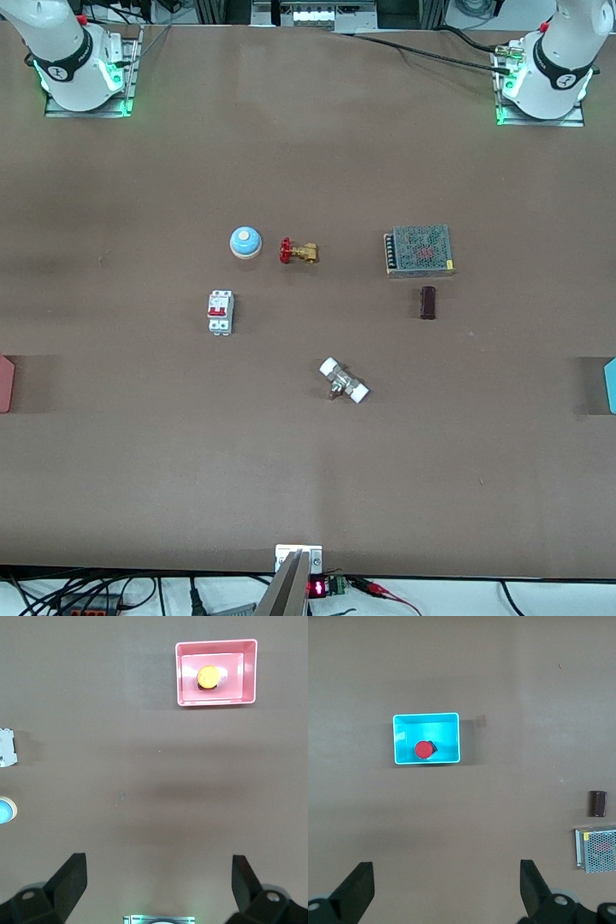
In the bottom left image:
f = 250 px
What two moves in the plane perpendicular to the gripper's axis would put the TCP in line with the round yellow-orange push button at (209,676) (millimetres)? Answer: right: 67 mm, up: 192 mm
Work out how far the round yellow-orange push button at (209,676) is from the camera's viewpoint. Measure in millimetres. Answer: 434 mm
